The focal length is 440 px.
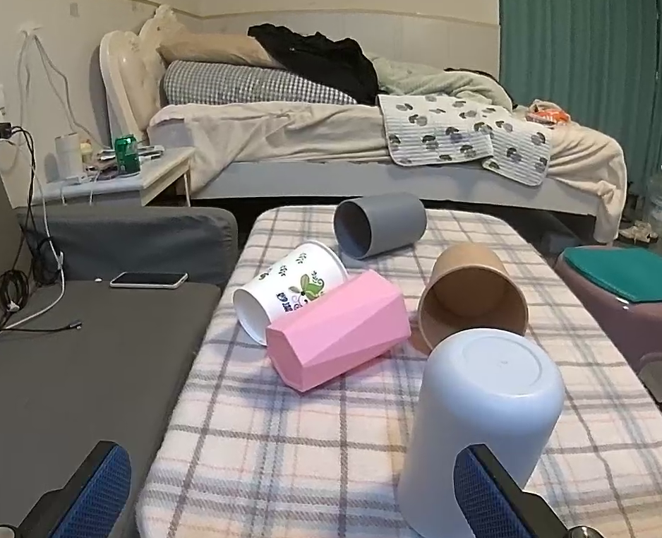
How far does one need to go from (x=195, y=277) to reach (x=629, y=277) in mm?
846

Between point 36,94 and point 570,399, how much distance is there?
4.698 feet

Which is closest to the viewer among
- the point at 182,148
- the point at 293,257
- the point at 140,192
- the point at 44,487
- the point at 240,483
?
the point at 240,483

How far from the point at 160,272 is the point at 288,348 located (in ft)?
2.303

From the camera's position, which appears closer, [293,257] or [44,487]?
[293,257]

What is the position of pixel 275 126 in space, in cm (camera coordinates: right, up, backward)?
(-19.2, 52.6, -152.4)

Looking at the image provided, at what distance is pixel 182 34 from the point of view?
5.827ft

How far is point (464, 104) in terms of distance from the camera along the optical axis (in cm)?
160.7

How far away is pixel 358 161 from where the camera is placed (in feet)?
5.070

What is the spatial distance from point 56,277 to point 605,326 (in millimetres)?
1092

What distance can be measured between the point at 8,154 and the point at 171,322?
740 millimetres

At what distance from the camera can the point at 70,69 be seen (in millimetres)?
1178

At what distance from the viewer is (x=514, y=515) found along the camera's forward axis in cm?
7.4

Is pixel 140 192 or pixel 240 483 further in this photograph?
pixel 140 192

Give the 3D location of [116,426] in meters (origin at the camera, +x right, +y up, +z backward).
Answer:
(-0.287, -0.207, -0.506)

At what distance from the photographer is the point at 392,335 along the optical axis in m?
0.317

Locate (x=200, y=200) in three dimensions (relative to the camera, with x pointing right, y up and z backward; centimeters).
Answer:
(-50.5, 27.6, -164.7)

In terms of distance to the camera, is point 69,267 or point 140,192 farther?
point 140,192

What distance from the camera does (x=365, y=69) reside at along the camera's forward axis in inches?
68.18

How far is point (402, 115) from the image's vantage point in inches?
60.12

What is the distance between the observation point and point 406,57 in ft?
8.894

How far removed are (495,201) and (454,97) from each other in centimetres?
50.2

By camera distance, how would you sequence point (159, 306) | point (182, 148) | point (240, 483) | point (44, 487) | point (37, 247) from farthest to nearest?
1. point (182, 148)
2. point (37, 247)
3. point (159, 306)
4. point (44, 487)
5. point (240, 483)
